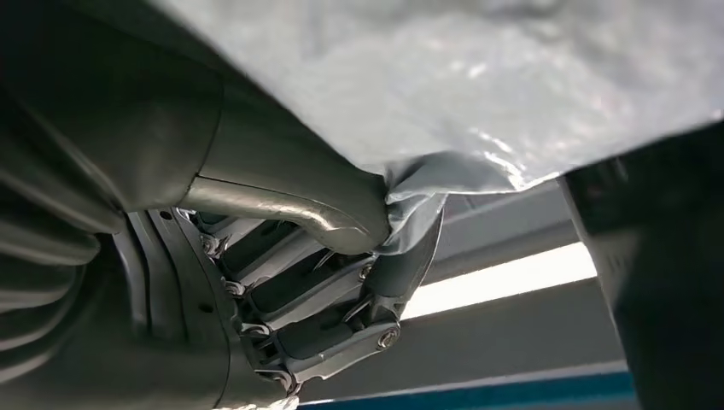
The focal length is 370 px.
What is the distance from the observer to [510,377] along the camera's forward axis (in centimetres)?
115.1
